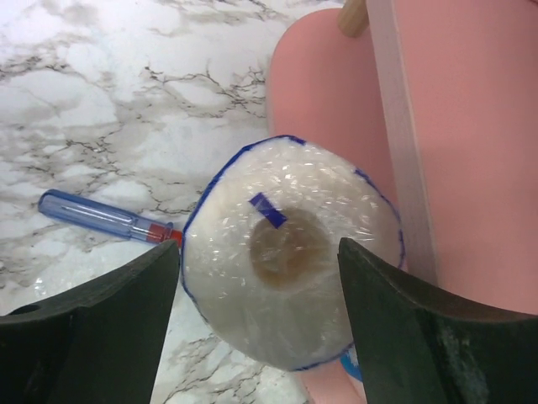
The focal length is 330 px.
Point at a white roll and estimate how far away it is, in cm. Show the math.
Pixel: (270, 220)
Edge pixels: (229, 343), (345, 161)
Span in pixels = sqrt((345 - 229)^2 + (343 - 161)^2) = 216 px
Physical span: about 10.0 cm
Distance from the camera = focal length * physical span / span in pixels = 330 * 10.0 / 216 = 15.3 cm
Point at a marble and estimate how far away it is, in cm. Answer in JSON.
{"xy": [129, 97], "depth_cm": 28.3}
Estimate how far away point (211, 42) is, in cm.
31.2
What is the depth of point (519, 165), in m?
0.123
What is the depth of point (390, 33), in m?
0.124
